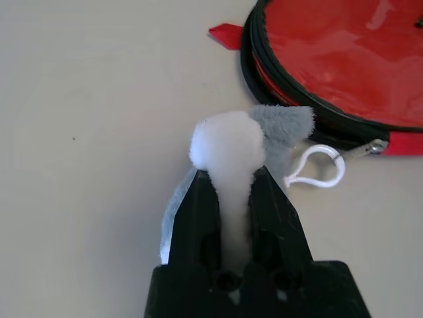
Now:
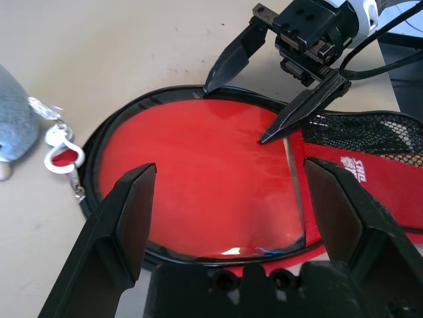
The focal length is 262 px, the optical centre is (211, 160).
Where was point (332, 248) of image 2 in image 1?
on the gripper
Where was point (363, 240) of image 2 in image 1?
on the gripper
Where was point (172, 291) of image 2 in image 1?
on the gripper
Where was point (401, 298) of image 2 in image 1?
on the gripper
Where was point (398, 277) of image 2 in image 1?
on the gripper
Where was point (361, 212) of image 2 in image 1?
on the gripper
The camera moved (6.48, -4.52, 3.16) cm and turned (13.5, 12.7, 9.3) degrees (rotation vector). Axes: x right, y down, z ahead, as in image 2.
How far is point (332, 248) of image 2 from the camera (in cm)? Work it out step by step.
In image 1: it moves with the camera, so can't triangulate
Estimated depth ≈ 9.1 cm
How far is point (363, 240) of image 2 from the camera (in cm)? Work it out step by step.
In image 1: it moves with the camera, so can't triangulate
Estimated depth ≈ 7.4 cm
